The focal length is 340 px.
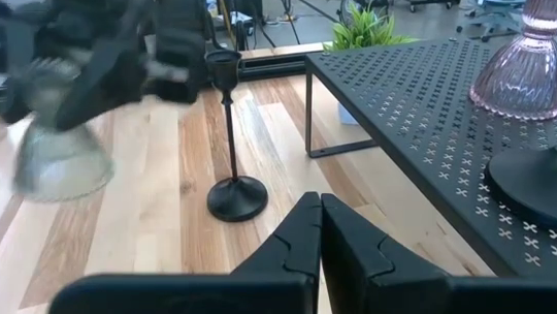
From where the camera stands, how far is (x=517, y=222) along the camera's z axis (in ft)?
0.557

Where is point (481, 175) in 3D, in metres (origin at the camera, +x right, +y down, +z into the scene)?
(0.123, 0.011, 0.201)

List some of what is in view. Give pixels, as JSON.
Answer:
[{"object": "pink glass holder", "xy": [532, 49]}]

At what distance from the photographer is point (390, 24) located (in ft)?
1.465

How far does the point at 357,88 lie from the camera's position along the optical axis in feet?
0.989

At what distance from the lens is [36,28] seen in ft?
0.840

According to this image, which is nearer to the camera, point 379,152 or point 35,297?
point 35,297

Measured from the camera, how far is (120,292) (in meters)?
0.036

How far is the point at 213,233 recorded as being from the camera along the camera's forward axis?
1.140ft

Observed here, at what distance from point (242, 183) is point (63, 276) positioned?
0.188 metres

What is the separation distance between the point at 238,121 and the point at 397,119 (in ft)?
1.039

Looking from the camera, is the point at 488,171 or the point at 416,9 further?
the point at 416,9

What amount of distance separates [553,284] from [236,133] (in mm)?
477

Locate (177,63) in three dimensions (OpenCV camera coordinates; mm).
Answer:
(-82, -76, 274)

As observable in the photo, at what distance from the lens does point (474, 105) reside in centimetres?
27.0

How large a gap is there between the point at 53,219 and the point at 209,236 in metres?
0.176

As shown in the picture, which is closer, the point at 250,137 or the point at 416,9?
the point at 250,137

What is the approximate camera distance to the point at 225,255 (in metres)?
0.325
